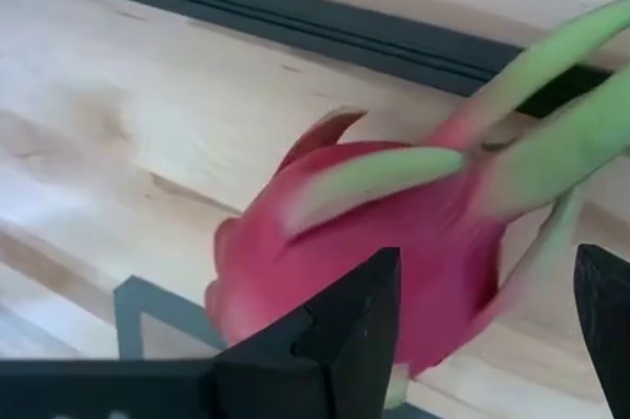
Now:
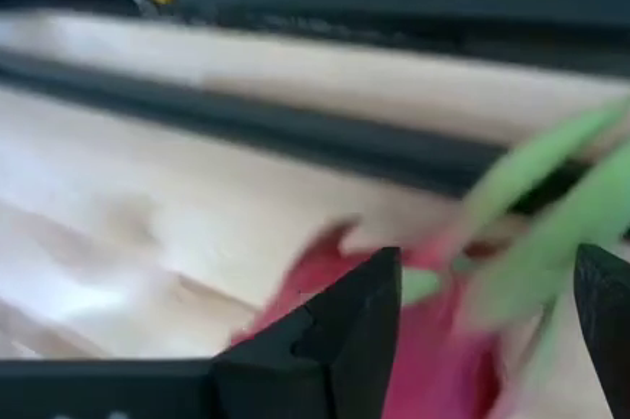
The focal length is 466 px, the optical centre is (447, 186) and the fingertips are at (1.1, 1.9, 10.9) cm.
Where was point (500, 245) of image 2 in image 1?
[512, 141]
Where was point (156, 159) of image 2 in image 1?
[130, 45]
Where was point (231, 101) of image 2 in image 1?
out of view
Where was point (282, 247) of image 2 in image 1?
[268, 145]
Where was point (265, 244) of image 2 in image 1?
[249, 142]
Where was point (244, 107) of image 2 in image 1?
out of view
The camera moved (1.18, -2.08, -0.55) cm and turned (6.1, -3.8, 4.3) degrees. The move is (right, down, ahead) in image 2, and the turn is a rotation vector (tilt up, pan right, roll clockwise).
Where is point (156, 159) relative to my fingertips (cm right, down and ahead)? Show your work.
Same point in image 1: (130, 45)
Lens distortion: small
Without the rotation = (130, 45) rotated by (-6.1, 3.8, -4.3) degrees = (173, 123)
Disparity in y = 123 − 159 = -36 px
Pixels from centre = 123 − 186 = -63 px
Depth = (focal length × move down − pixels from centre × move ahead) ÷ disparity = (466 × (-2.08) − (-63) × (-0.55)) ÷ (-36) = (-969.28 − 34.65) ÷ (-36) = -1003.93 ÷ (-36) = 27.9 cm
Right of the camera ≈ -17.7 cm
Down from the camera ≈ -1.6 cm
From the fingertips = (right, down, depth) − fingertips = (-17.7, -1.6, 27.9) − (1.1, 1.9, 10.9) = (-18.8, -3.5, 17.0) cm
Between the fingers? no
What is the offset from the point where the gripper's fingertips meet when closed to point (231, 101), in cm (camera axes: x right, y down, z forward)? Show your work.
Same point in image 1: out of view, so can't triangulate
Depth by eye ≈ 22.5 cm
Right of the camera = (x − centre x) × depth ÷ focal length = (231 − 447) × 22.5 ÷ 466 = -10.4 cm
Down from the camera = (y − centre y) × depth ÷ focal length = (101 − 186) × 22.5 ÷ 466 = -4.1 cm
From the fingertips = (right, down, depth) − fingertips = (-10.4, -4.1, 22.5) − (1.1, 1.9, 10.9) = (-11.5, -6.0, 11.6) cm
Between the fingers? no
